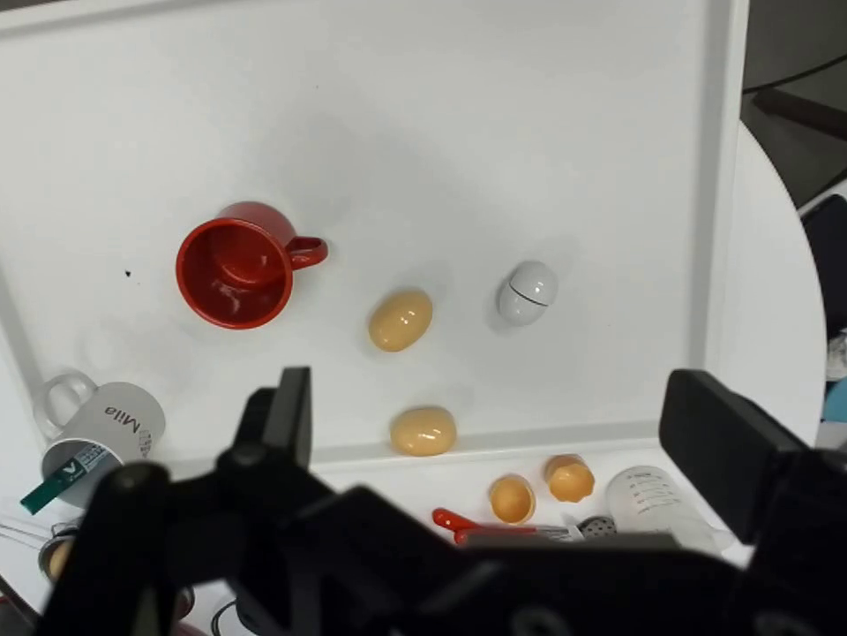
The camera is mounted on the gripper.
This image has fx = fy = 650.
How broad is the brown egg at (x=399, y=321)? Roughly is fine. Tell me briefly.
Approximately 2 inches.
